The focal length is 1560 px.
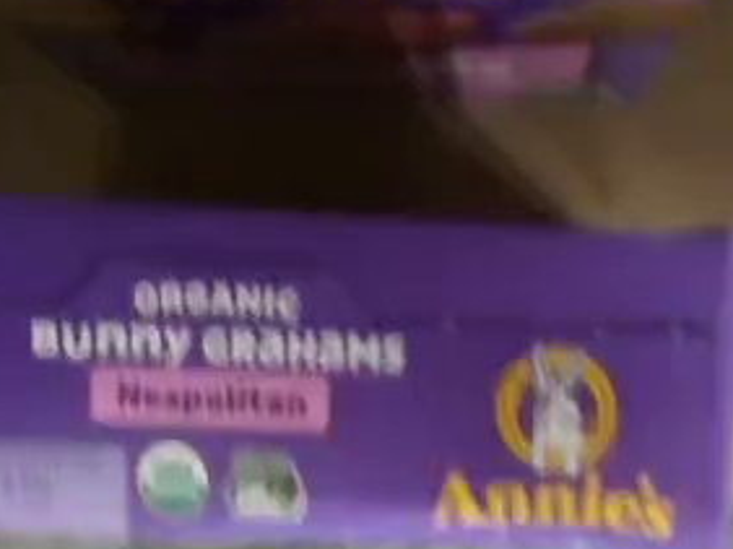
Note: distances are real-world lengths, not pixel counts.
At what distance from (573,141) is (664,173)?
0.081 feet

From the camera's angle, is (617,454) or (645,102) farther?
(645,102)

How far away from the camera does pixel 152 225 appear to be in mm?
207

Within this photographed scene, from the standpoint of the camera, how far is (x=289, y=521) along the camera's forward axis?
20.4cm

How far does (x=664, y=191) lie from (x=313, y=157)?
91mm

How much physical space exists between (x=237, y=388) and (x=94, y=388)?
19 mm

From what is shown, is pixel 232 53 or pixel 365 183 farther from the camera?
pixel 365 183

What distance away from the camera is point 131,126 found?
413 millimetres

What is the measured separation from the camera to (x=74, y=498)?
20.7 centimetres

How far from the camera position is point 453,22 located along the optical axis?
0.962ft

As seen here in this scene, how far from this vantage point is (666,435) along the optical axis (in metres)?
0.200

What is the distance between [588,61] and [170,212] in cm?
14.7

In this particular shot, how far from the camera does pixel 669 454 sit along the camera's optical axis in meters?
0.200

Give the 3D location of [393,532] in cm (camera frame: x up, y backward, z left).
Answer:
(-3.4, -20.3, -0.4)

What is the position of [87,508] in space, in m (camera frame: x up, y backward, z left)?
(-0.031, -0.207, 0.037)

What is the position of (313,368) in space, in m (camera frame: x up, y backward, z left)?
(-0.012, -0.203, 0.007)

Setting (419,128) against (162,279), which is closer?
(162,279)

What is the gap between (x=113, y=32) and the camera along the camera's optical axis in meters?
0.310

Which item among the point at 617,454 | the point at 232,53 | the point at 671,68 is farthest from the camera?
the point at 671,68

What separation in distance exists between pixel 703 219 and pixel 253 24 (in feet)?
0.496

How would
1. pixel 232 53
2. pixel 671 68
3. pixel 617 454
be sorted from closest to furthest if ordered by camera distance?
pixel 617 454 < pixel 232 53 < pixel 671 68

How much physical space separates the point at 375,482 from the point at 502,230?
0.037 meters

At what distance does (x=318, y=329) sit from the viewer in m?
0.204
